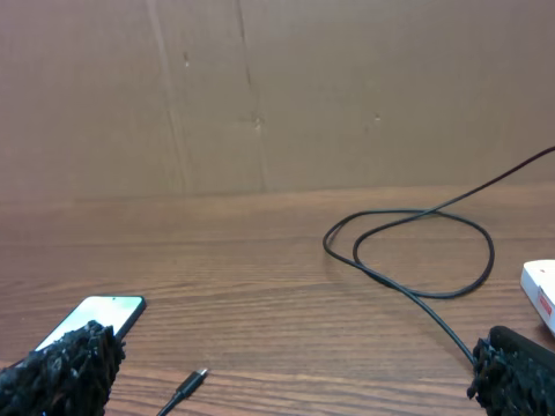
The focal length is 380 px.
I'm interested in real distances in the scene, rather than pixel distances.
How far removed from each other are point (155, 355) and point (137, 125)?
43.2cm

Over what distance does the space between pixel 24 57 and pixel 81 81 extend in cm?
10.1

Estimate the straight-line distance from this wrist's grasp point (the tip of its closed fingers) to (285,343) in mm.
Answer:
256

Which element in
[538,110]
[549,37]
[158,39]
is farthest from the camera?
[158,39]

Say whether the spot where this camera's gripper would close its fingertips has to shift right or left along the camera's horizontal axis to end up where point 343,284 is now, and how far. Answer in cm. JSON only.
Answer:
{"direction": "right", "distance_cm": 6.5}

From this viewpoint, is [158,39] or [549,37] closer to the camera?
[549,37]

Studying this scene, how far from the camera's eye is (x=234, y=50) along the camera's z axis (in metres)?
0.570

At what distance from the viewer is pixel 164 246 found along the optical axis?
1.729 ft

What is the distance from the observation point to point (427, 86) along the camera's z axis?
53.1 centimetres

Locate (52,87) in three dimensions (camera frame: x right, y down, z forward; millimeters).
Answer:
(-381, -205, 659)

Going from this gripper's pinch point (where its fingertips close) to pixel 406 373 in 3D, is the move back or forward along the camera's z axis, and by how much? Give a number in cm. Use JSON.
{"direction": "forward", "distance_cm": 19.2}

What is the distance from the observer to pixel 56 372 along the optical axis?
7.5 cm

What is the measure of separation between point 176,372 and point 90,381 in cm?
26.3

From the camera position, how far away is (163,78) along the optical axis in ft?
2.002

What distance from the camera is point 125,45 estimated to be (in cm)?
60.2

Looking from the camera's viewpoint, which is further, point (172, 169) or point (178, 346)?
point (172, 169)

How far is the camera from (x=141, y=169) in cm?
69.1

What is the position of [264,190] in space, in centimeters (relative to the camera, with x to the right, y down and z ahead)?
(-2.2, -3.1, 65.6)

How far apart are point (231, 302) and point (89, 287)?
189 mm

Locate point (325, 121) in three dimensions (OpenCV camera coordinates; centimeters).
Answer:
(7.6, -13.5, 58.4)

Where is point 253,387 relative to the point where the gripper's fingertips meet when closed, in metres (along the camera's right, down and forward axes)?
(-0.025, 0.109, 0.205)

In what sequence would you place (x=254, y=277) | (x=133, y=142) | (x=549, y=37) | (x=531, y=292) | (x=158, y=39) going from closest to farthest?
(x=531, y=292), (x=254, y=277), (x=549, y=37), (x=158, y=39), (x=133, y=142)

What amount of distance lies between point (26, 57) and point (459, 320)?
750mm

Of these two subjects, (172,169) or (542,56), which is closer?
(542,56)

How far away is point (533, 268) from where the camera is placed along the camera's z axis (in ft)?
1.086

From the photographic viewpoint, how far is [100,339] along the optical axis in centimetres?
9.1

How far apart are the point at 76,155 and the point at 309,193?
43.3 centimetres
